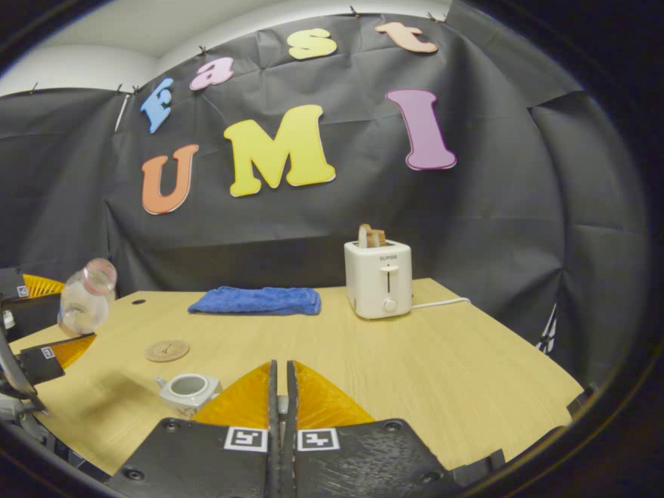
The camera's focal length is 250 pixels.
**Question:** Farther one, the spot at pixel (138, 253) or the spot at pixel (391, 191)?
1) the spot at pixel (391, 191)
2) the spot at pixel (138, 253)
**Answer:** 2

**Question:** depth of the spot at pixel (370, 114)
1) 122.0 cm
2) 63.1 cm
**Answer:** 2

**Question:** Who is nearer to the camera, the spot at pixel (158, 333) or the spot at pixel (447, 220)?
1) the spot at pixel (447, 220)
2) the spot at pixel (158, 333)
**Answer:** 2

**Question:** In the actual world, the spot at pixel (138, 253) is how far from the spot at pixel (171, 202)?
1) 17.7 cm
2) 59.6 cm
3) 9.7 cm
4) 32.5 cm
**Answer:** 4

